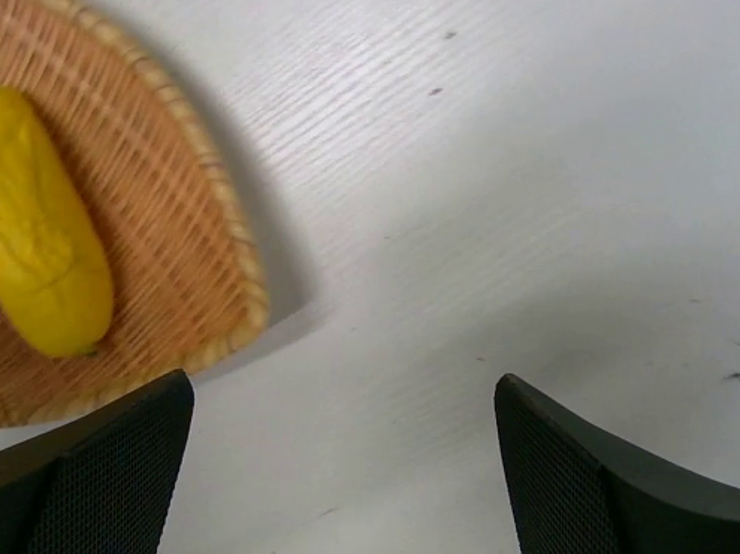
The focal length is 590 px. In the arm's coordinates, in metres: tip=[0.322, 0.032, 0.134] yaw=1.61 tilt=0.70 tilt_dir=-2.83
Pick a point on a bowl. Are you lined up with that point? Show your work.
Bowl: pixel (174, 217)
Spot straight below the gripper: (413, 304)
Gap right in the picture ≈ -0.107 m
Gap up in the picture ≈ 0.037 m
Picture right, in the arm's axes = (cos(yaw), sin(yaw)) = (cos(1.61), sin(1.61)) = (-0.039, 0.999)
Picture up, in the arm's axes = (-sin(yaw), cos(yaw)) = (-0.999, -0.039)
Move = gap right × picture right + gap up × picture up = -0.107 × (-0.039, 0.999) + 0.037 × (-0.999, -0.039) = (-0.033, -0.108) m
Target = tip + move = (0.322, 0.032) + (-0.033, -0.108) = (0.289, -0.076) m
Length of the move = √((-0.033)² + (-0.108)²) = 0.113 m
Lined up (within 0.02 m)? 0.113 ≥ 0.02, so no
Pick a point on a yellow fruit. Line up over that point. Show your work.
Yellow fruit: pixel (27, 241)
Spot straight below the gripper: (413, 304)
Gap right in the picture ≈ -0.158 m
Gap up in the picture ≈ 0.028 m
Picture right, in the arm's axes = (cos(yaw), sin(yaw)) = (cos(1.61), sin(1.61)) = (-0.039, 0.999)
Picture up, in the arm's axes = (-sin(yaw), cos(yaw)) = (-0.999, -0.039)
Move = gap right × picture right + gap up × picture up = -0.158 × (-0.039, 0.999) + 0.028 × (-0.999, -0.039) = (-0.022, -0.159) m
Target = tip + move = (0.322, 0.032) + (-0.022, -0.159) = (0.300, -0.127) m
Length of the move = √((-0.022)² + (-0.159)²) = 0.161 m
Already lined up (within 0.02 m)? 0.161 ≥ 0.02, so no
